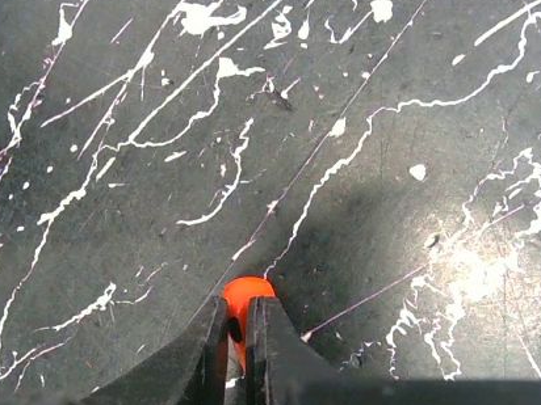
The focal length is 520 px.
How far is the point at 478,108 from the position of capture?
0.150 meters

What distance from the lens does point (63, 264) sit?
0.172 m

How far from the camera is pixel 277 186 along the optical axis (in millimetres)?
160

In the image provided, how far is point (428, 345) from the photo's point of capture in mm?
150

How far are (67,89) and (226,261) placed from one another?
0.078 m

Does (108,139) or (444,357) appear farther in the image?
(108,139)

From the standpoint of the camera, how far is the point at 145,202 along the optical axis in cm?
16.7

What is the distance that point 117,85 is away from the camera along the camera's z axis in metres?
0.171

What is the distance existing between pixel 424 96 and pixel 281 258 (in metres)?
0.064

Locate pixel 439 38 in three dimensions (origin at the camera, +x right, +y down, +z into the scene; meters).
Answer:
(0.049, -0.047, 0.153)

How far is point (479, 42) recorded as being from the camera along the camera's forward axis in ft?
0.495

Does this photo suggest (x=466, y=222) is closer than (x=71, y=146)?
Yes

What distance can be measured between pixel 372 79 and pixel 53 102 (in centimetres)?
10.4

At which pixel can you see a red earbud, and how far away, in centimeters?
(244, 292), 15.1 centimeters

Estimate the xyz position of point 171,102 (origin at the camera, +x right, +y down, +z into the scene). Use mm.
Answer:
(-31, -31, 167)

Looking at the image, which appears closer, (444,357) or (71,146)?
(444,357)

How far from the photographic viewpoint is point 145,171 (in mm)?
168

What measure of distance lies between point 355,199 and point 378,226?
11 millimetres
